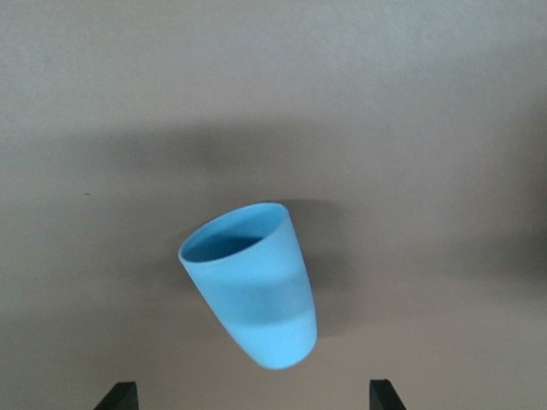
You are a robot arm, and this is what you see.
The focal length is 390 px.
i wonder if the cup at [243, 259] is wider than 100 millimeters No
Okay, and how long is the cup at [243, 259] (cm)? Approx. 12 centimeters
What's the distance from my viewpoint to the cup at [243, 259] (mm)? Approx. 232 millimeters
